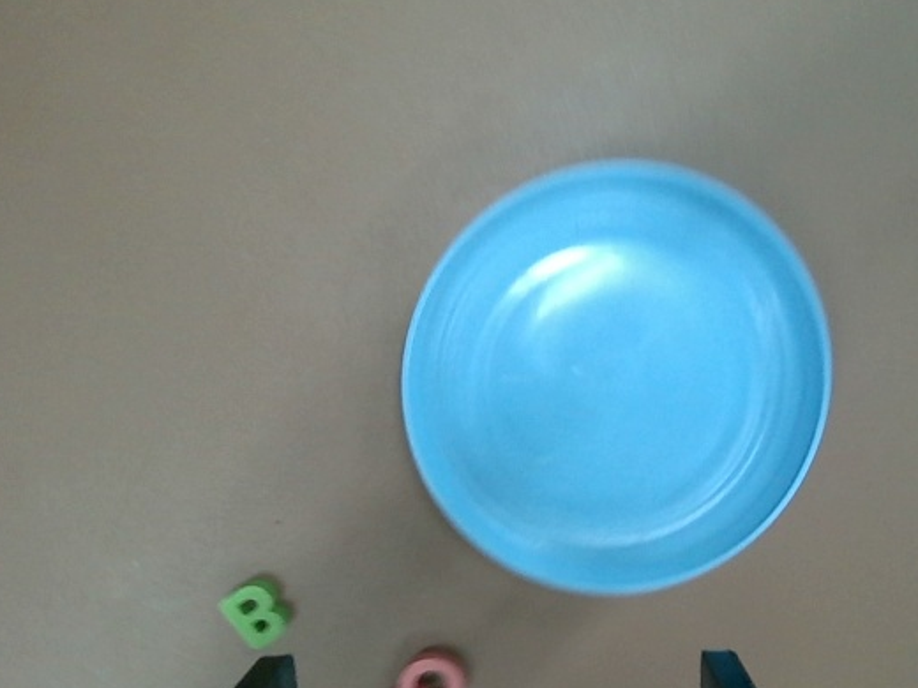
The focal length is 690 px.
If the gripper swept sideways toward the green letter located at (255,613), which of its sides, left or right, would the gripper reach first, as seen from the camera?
right
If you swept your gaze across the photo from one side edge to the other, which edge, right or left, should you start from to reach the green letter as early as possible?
left
